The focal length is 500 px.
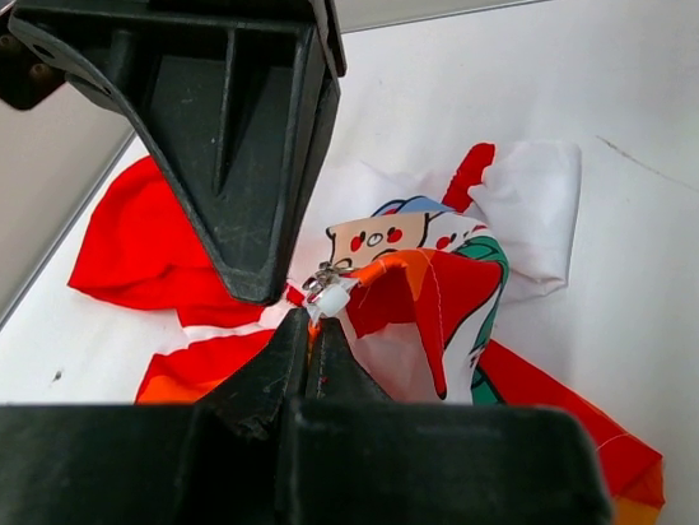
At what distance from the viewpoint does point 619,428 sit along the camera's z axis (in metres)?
0.29

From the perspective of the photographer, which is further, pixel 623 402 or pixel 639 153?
pixel 639 153

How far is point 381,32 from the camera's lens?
0.65 metres

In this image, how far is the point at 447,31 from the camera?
598 millimetres

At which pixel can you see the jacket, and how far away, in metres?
[437,280], 0.180 metres

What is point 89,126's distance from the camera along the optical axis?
71.5cm

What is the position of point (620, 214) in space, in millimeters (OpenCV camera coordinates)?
(205, -36, 383)

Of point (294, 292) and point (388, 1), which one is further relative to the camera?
point (388, 1)

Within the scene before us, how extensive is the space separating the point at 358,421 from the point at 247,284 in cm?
11.9

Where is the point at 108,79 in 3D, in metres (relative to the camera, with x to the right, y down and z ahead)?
(-0.076, -0.057, 0.155)

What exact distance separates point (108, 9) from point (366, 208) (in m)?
0.34

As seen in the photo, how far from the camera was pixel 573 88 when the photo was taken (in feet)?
1.55

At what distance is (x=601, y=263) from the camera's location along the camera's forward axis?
0.37 meters

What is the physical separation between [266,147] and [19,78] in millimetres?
122

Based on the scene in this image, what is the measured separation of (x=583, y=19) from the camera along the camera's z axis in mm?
525

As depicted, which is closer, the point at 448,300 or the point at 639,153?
the point at 448,300

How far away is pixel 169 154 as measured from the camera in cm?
15.7

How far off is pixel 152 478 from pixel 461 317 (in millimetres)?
171
